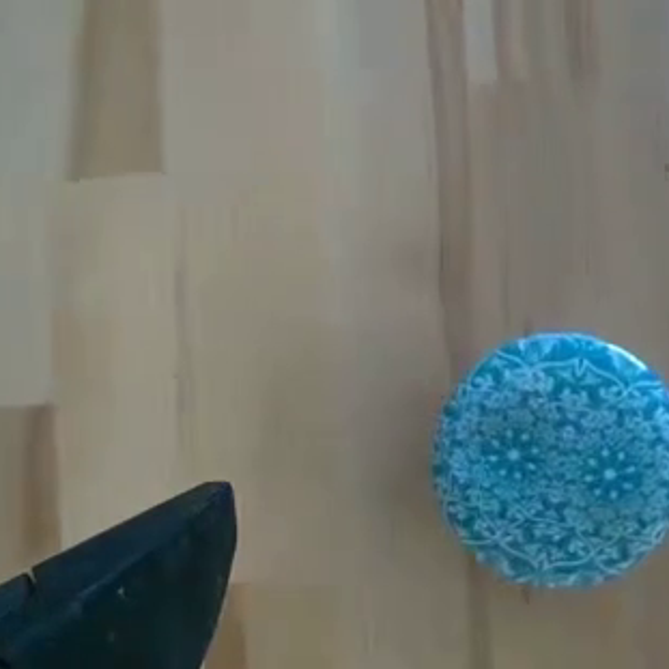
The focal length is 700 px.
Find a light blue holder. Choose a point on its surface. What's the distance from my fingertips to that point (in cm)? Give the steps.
Where the fingertips would meet: pixel (504, 508), depth ≈ 10.9 cm
Light blue holder: pixel (560, 442), depth ≈ 16.0 cm
Ahead = object depth - fingertip depth = 16.0 - 10.9 = 5.1 cm
Right of the fingertips ≈ 1.8 cm
Down from the fingertips ≈ -0.6 cm
Straight-line distance = √(ahead² + right² + down²) = √(5.1² + 1.8² + (-0.6)²) = 5.4 cm
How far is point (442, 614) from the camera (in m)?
0.203
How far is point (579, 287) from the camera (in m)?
0.202
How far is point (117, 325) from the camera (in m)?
0.211
